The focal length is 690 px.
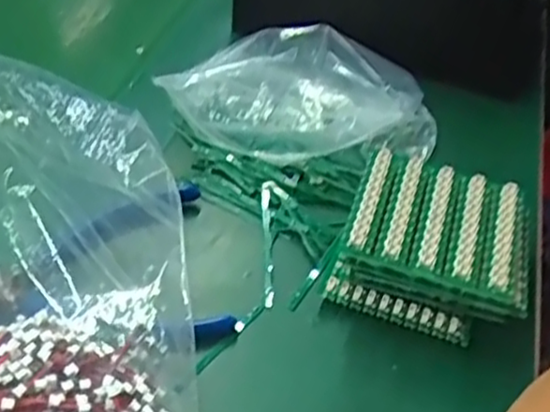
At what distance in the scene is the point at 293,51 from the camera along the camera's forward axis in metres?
0.458

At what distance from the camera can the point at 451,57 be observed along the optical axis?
2.253ft

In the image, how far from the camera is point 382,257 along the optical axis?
13.72 inches

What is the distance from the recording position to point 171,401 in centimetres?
31.1

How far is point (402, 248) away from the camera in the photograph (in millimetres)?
355

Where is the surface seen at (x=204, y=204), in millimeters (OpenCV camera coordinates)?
(-44, -1, 433)

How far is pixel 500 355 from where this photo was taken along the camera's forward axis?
1.172 ft

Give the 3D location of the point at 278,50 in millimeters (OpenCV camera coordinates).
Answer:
(3, -104, 461)

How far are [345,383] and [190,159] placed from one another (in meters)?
0.184

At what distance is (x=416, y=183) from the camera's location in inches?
15.02

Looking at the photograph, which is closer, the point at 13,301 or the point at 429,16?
the point at 13,301

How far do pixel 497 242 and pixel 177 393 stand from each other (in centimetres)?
18.1

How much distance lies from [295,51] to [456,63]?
279 mm

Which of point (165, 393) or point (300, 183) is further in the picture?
point (300, 183)

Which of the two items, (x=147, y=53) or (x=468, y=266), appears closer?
(x=468, y=266)

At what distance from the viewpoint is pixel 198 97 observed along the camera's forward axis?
19.21 inches

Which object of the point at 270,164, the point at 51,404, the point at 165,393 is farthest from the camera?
the point at 270,164

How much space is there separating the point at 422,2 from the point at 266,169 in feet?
1.094

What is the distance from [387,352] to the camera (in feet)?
1.187

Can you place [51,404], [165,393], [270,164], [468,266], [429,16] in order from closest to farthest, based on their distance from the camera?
[51,404] < [165,393] < [468,266] < [270,164] < [429,16]

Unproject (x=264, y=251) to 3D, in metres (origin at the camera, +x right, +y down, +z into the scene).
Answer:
(-0.006, 0.026, 0.403)

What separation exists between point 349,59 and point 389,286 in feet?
0.544

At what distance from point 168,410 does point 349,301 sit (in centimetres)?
11.6
